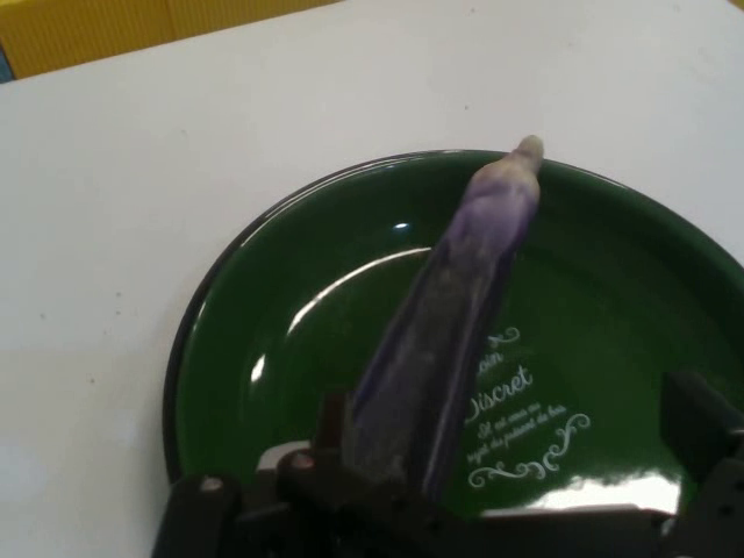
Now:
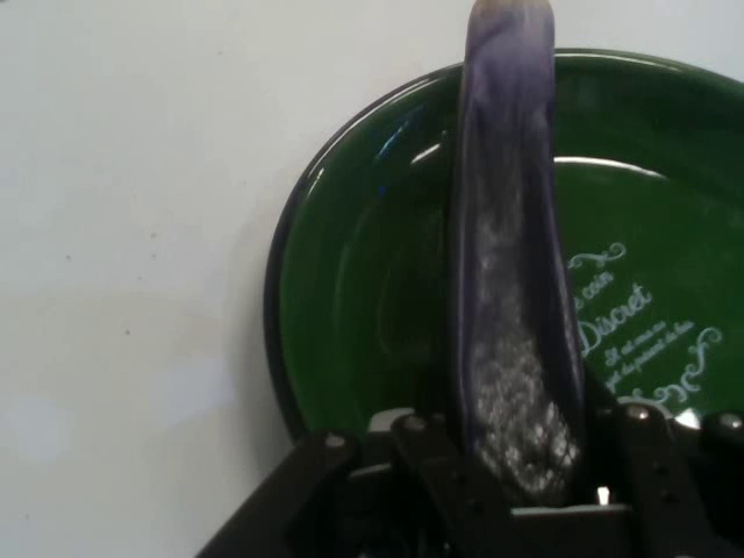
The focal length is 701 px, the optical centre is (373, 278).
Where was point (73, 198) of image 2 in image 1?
[50, 262]
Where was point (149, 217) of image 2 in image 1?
[116, 278]
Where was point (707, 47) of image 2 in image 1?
[616, 121]
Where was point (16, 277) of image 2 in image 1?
out of view
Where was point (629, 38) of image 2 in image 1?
[547, 114]
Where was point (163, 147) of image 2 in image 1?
[131, 215]
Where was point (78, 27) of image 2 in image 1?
[59, 108]
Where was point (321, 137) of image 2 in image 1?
[271, 205]
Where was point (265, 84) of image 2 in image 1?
[224, 158]
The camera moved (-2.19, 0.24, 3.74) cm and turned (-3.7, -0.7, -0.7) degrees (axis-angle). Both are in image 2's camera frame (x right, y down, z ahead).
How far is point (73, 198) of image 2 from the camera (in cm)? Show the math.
Same point in image 1: (50, 262)
Lens distortion: small
With the camera's turn undone = (50, 262) rotated by (3.7, 0.7, 0.7) degrees = (60, 213)
Parallax in y = 213 - 198 = 15 px
Pixels from centre = 213 - 278 = -65 px
Depth = (focal length * move down - pixels from centre * move ahead) / parallax = (701 * 0.24 - (-65) * 3.74) / 15 = (168.24 - (-243.1)) / 15 = 411.34 / 15 = 27.4 cm
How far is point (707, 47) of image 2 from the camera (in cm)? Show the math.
Same point in image 1: (616, 121)
Lens distortion: small
With the camera's turn undone = (616, 121) rotated by (3.7, 0.7, 0.7) degrees = (632, 75)
Parallax in x = 632 - 707 = -75 px
Pixels from centre = 632 - 373 = 259 px
Depth = (focal length * move right - pixels from centre * move ahead) / parallax = (701 * (-2.19) - 259 * 3.74) / (-75) = (-1535.19 - 968.66) / (-75) = -2503.85 / (-75) = 33.4 cm
